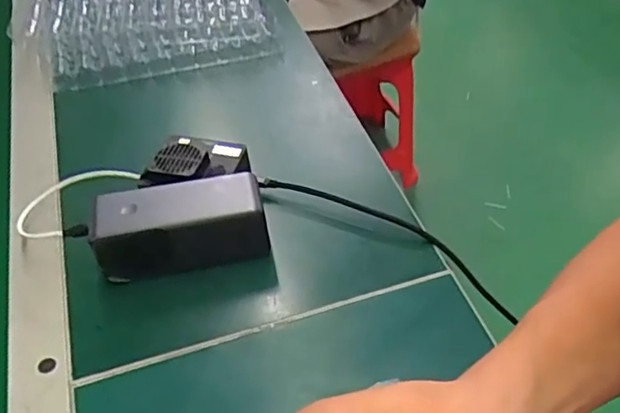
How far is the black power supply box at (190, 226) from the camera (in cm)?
46.2
